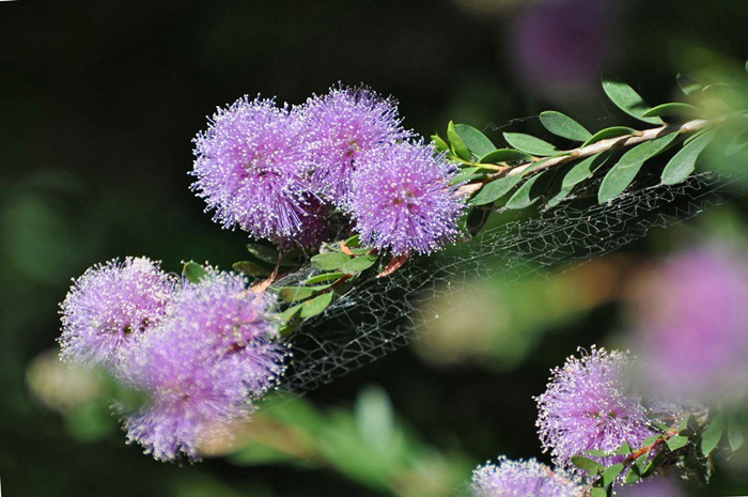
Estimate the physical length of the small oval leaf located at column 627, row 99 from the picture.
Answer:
1.8 cm
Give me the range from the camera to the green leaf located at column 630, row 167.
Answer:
27.4 cm
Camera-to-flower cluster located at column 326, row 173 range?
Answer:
27.7 cm
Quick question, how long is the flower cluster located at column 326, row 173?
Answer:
6.3 cm
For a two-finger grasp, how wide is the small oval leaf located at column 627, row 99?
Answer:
0.6 cm
